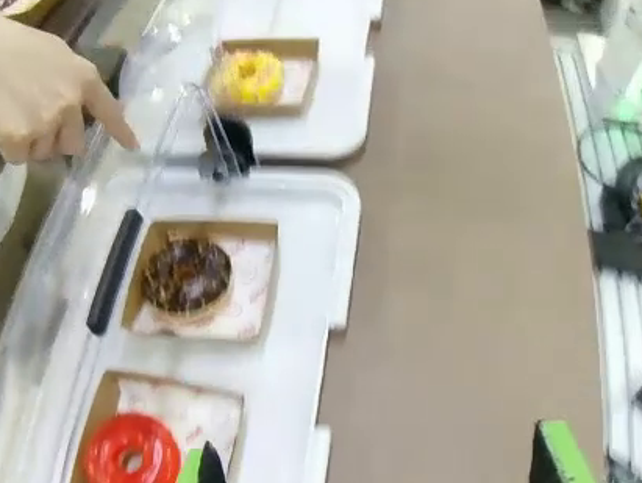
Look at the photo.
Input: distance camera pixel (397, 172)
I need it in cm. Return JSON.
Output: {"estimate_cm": 63.3}
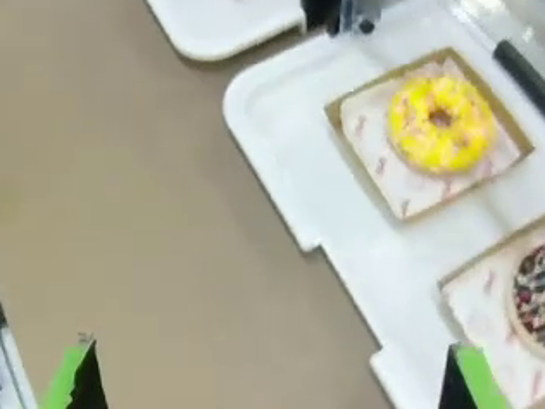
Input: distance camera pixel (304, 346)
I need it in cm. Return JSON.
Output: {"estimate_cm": 49.2}
